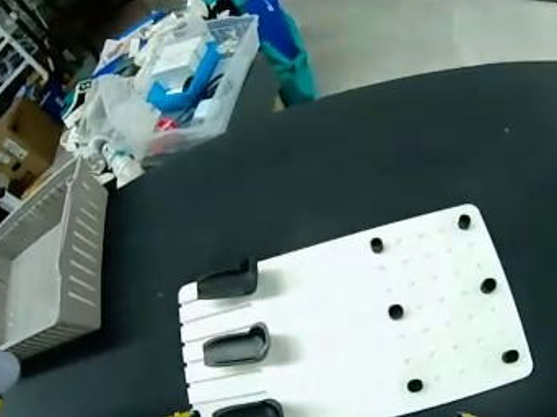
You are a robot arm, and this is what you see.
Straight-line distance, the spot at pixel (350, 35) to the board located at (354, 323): 1921 millimeters.
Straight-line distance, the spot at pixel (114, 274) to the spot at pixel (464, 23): 2117 millimeters.
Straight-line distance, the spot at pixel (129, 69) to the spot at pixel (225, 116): 654 millimeters.
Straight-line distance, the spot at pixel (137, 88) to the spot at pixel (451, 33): 1613 millimeters.
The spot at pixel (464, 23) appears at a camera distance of 1608 millimeters.
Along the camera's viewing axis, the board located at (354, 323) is 262 millimeters out.
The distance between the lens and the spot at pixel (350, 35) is 1790 millimeters.
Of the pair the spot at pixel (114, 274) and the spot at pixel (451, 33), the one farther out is the spot at pixel (451, 33).
